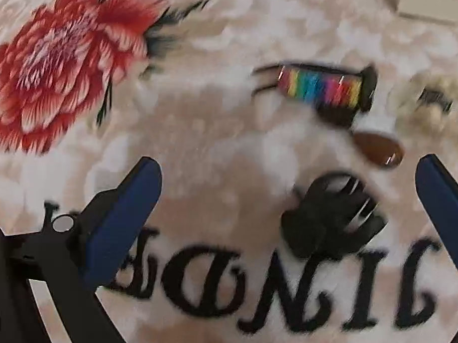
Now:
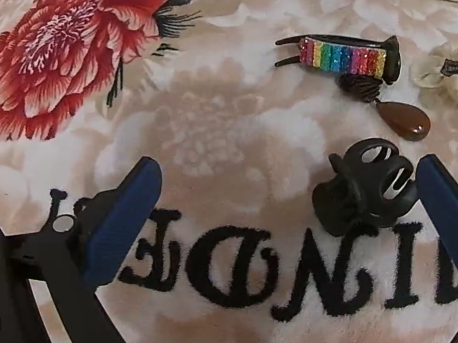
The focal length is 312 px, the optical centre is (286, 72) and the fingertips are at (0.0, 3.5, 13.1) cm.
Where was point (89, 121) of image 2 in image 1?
[80, 138]
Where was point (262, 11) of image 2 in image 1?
[247, 33]
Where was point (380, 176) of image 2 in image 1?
[342, 208]
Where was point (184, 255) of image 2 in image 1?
[160, 269]
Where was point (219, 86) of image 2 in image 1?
[201, 110]
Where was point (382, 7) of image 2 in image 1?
[366, 30]
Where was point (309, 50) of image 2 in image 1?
[285, 78]
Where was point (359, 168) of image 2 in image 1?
[325, 199]
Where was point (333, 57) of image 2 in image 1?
[308, 86]
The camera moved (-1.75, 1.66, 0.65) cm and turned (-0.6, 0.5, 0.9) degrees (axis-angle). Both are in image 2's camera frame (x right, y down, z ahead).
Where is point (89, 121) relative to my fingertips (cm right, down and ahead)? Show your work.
Match in image 1: (80, 138)
Lens distortion: too large to triangulate
Depth ≈ 19.3 cm
Right of the camera ≈ -14.5 cm
Down from the camera ≈ 3.5 cm
Offset = (right, down, depth) − fingertips = (-14.5, 3.5, 19.3) − (0.0, 3.5, 13.1) = (-14.5, 0.0, 6.2) cm
Between the fingers? no
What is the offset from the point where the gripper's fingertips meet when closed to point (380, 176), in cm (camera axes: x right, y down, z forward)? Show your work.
Match in image 1: (342, 208)
Lens distortion: large, but it mostly cancels out here
Corrected for the turn = (342, 208) rotated by (0.6, -0.5, -0.9) degrees = (341, 203)
Parallax in x = 341 − 380 = -39 px
Pixels from centre = 341 − 286 = 55 px
Depth = (focal length × move right − pixels from centre × move ahead) / parallax = (312 × (-1.75) − 55 × 0.65) / (-39) = (-546 − 35.75) / (-39) = -581.75 / (-39) = 14.9 cm
Right of the camera ≈ 4.8 cm
Down from the camera ≈ 5.3 cm
Offset = (right, down, depth) − fingertips = (4.8, 5.3, 14.9) − (0.0, 3.5, 13.1) = (4.8, 1.8, 1.8) cm
Between the fingers? no
